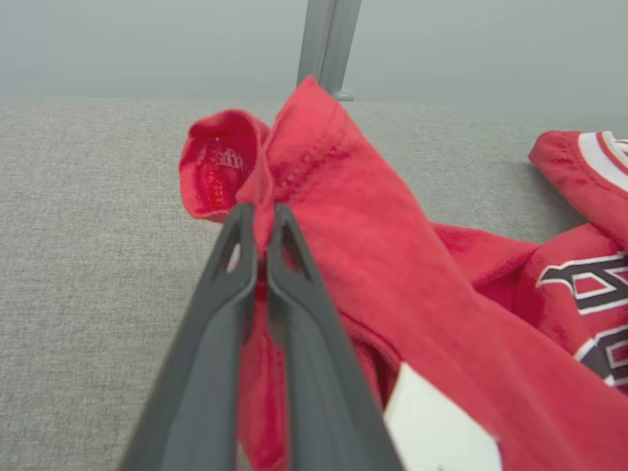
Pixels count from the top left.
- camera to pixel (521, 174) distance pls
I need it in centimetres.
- 32.7 cm.
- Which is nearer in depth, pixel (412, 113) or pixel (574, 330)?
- Pixel (574, 330).
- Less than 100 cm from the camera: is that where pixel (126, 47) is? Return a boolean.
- True
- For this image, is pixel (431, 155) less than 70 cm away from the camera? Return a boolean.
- True
